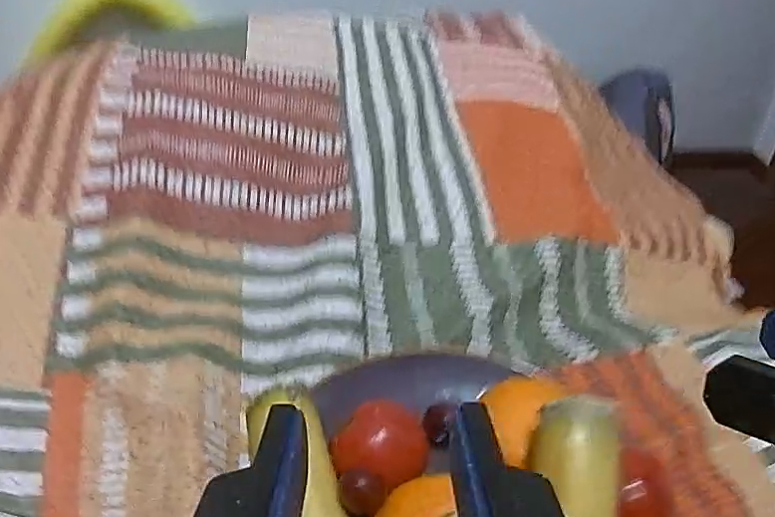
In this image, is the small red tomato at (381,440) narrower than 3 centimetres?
No.

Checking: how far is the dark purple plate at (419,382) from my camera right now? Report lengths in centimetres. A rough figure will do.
~32 centimetres.

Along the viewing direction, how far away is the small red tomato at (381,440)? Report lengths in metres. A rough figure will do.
~0.26 metres.

